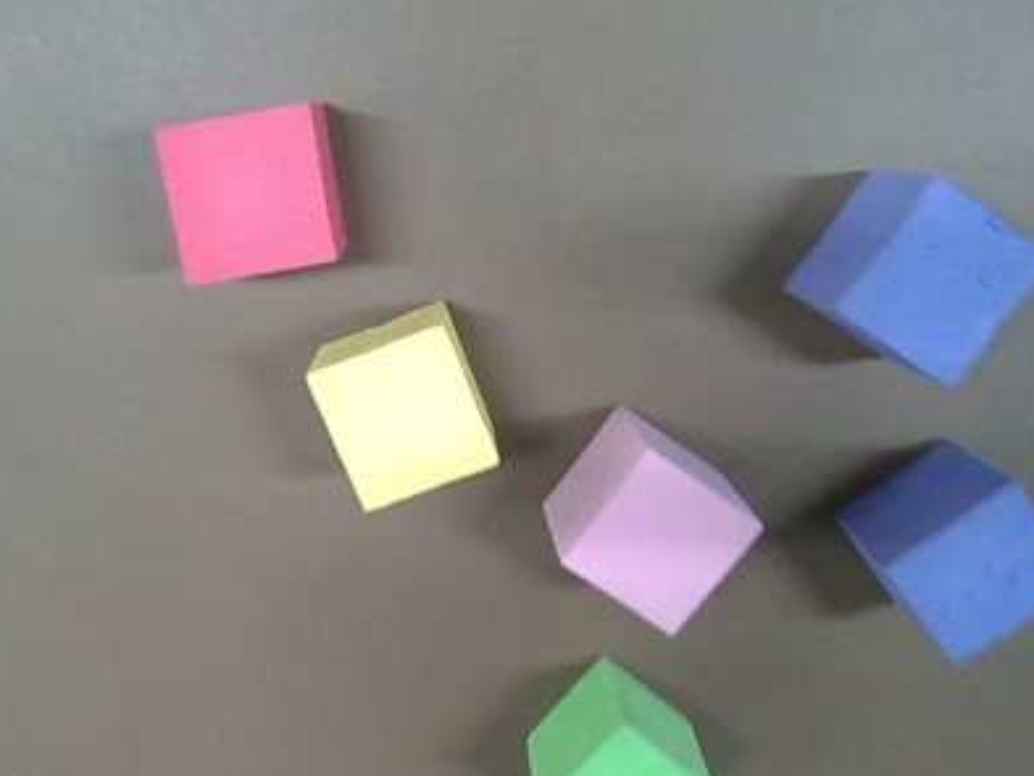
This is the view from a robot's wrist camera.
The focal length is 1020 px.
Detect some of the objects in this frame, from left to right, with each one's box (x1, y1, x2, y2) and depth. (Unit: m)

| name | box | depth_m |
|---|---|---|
| pink cube | [155, 103, 347, 284] | 0.384 |
| yellow cube | [308, 303, 500, 510] | 0.410 |
| light purple cube | [545, 408, 763, 634] | 0.417 |

